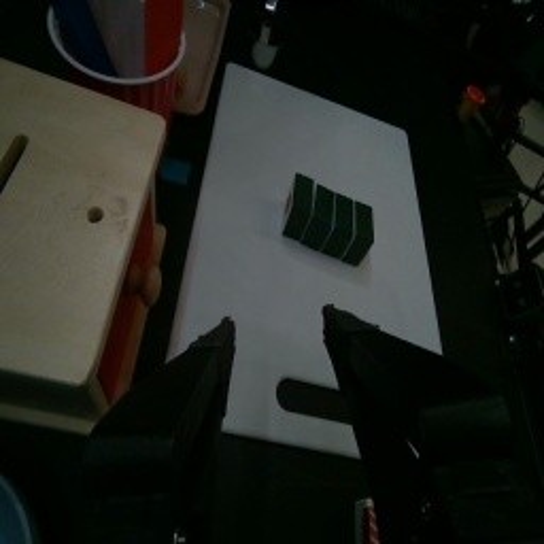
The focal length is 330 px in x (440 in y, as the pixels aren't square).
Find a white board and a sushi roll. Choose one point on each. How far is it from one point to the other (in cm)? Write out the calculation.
White board: pixel (256, 279), depth ~ 32.3 cm
Sushi roll: pixel (328, 215), depth ~ 33.2 cm
Offset in the image plane ~ 8.6 cm
Depth offset = 33.2 - 32.3 = 0.9 cm
Distance = sqrt(offset in the image plane**2 + depth offset**2) = sqrt(8.6**2 + 0.9**2) = 8.6 cm
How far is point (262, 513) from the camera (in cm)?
24.8
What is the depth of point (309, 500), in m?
0.26
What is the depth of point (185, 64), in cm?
41.6
